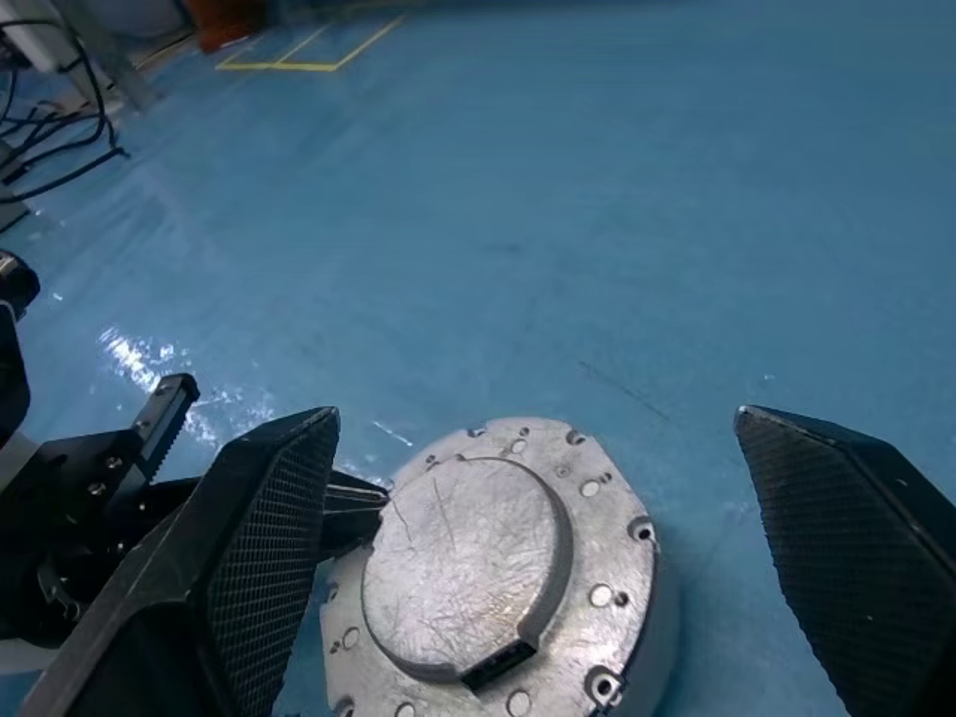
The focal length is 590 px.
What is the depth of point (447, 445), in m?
0.192
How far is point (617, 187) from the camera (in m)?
0.321
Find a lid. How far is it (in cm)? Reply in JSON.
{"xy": [465, 559], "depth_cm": 14.7}
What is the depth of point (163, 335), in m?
0.401
